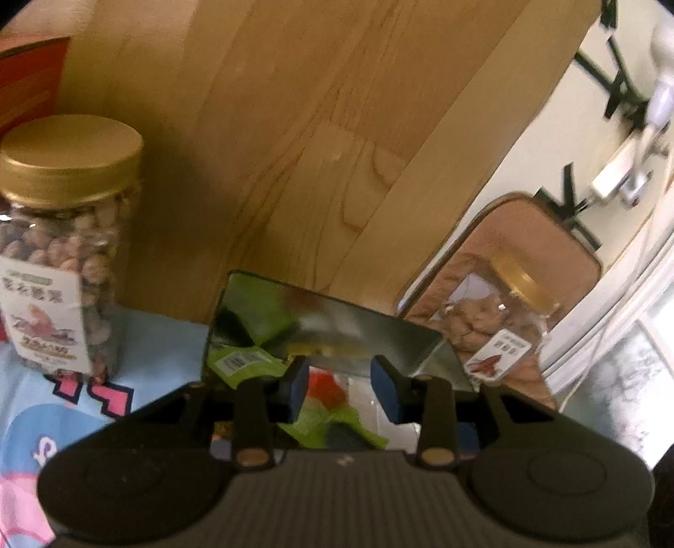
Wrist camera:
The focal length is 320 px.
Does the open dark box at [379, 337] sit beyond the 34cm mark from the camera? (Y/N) N
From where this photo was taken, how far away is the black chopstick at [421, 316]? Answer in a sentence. I can't see the black chopstick here.
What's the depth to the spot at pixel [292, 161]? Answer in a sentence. The spot at pixel [292, 161] appears at a camera distance of 23.6cm.
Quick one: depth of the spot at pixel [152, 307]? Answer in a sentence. The image puts the spot at pixel [152, 307] at a depth of 23.9cm.
